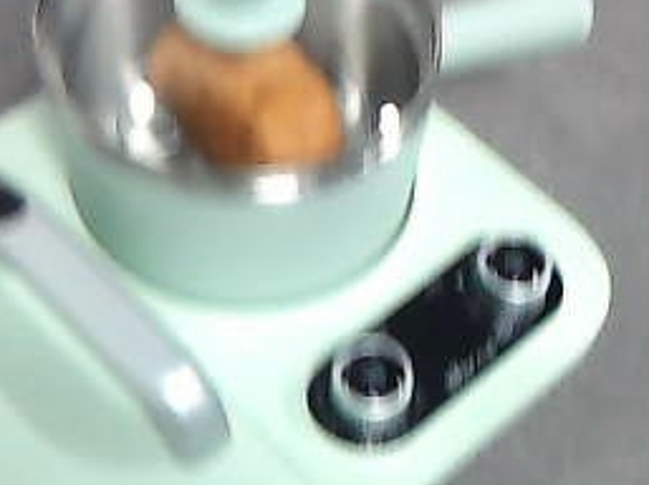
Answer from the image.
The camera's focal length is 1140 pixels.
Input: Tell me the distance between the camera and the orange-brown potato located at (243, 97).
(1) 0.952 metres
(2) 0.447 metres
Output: (2) 0.447 metres
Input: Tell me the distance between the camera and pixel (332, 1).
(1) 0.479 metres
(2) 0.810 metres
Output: (1) 0.479 metres
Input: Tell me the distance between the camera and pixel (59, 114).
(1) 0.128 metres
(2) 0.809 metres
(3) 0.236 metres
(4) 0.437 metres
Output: (4) 0.437 metres
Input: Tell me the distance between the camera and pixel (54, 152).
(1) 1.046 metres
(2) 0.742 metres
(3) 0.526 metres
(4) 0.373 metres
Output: (3) 0.526 metres
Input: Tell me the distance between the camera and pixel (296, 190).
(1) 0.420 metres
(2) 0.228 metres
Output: (1) 0.420 metres
